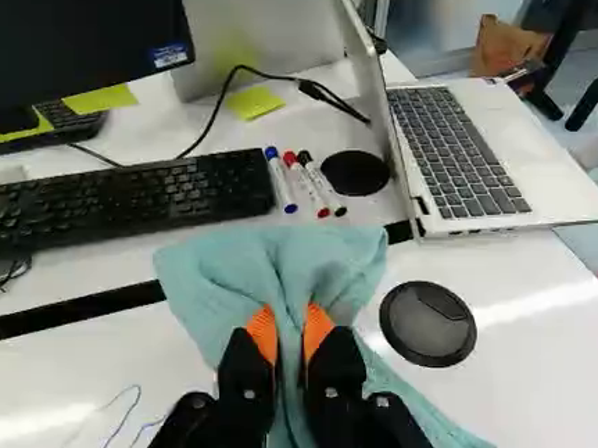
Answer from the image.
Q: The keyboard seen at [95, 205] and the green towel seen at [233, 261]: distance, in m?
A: approx 0.308 m
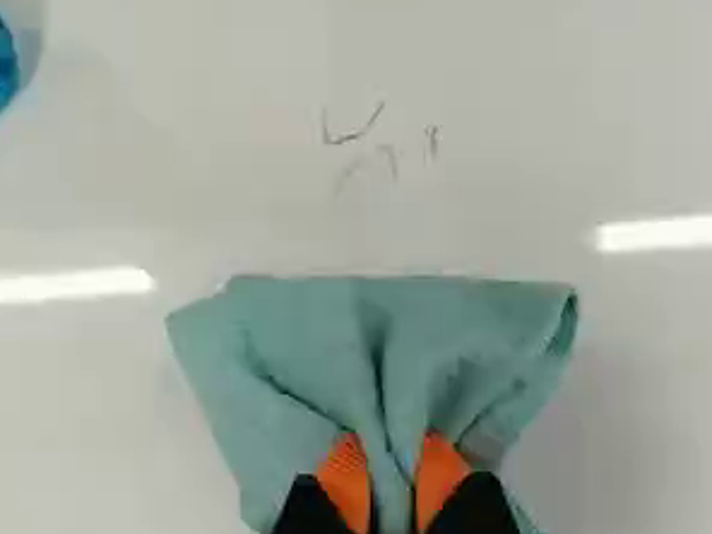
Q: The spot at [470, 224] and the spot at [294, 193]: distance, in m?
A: approx 0.089 m
